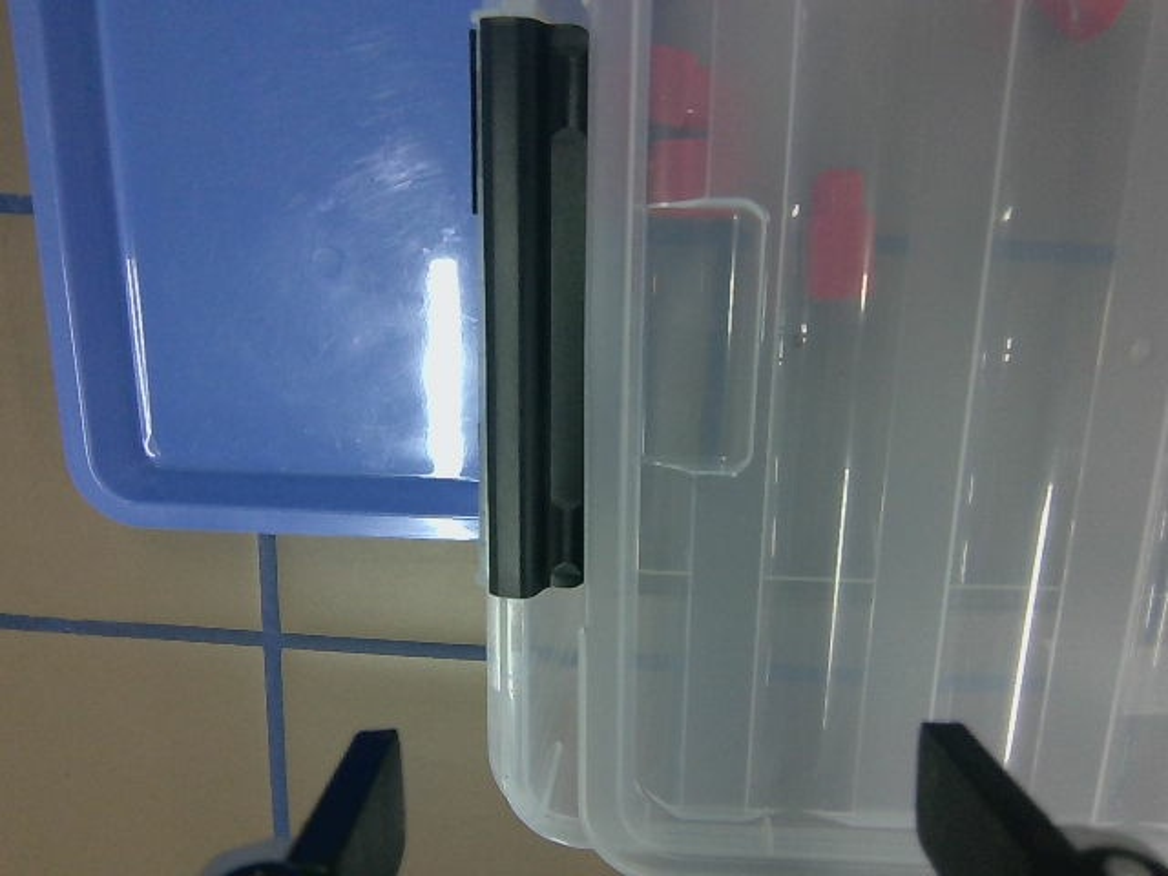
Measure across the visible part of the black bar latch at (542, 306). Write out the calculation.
Physical span ≈ 3.0 cm
Edge pixels: (486, 306), (583, 306)
Apparent span = 583 - 486 = 97 px
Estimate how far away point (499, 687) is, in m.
0.296
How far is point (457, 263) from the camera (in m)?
0.423
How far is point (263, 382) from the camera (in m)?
0.443
